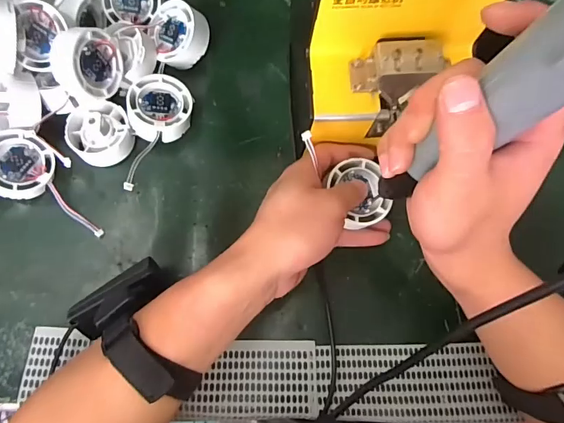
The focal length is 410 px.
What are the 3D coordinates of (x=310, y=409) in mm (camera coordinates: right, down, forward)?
(21, 150, 309)

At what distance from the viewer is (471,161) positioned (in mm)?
181

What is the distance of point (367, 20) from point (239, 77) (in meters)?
0.132

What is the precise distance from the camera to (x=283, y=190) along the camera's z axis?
0.275 metres

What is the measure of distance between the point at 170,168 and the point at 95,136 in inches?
2.80

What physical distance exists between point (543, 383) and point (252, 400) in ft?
0.630

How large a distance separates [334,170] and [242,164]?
8.7 centimetres

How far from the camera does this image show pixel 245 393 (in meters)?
0.309

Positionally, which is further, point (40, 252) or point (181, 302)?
point (40, 252)

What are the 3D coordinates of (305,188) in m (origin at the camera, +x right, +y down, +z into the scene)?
(0.015, -0.015, 0.270)

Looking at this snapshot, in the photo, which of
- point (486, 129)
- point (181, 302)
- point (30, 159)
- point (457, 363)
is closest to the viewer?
point (486, 129)

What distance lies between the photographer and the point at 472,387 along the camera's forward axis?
295 mm

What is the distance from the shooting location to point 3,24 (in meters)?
0.289

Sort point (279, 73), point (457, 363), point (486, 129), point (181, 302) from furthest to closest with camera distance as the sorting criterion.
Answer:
point (279, 73)
point (457, 363)
point (181, 302)
point (486, 129)

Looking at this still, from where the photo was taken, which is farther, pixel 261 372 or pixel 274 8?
pixel 274 8

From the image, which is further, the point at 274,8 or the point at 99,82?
the point at 274,8

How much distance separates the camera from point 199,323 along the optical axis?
0.251 meters

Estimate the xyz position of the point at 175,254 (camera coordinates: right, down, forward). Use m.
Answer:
(-0.090, 0.036, 0.336)

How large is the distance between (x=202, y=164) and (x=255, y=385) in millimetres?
190

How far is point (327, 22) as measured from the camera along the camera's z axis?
1.002 feet

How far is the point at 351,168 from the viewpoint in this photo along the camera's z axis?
0.327m

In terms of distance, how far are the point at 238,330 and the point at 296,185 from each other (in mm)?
107

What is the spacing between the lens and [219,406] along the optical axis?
0.300m
